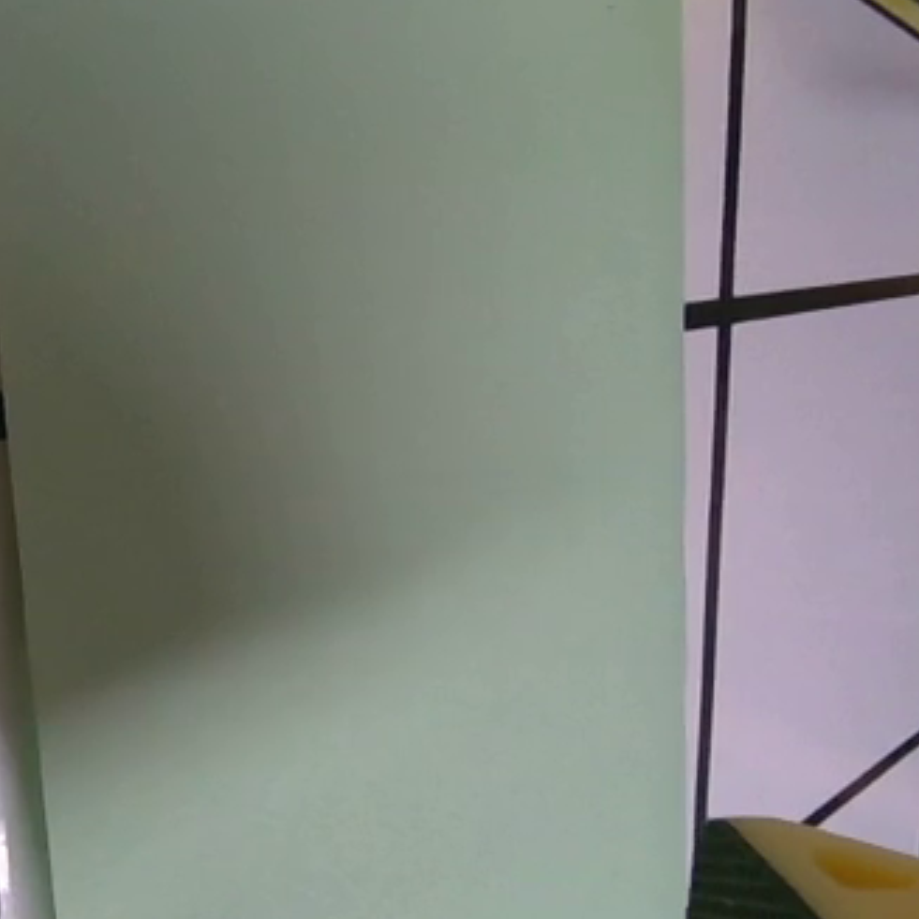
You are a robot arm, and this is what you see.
[INFO] claw tip to the green sheet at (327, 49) distance: 0.076 m
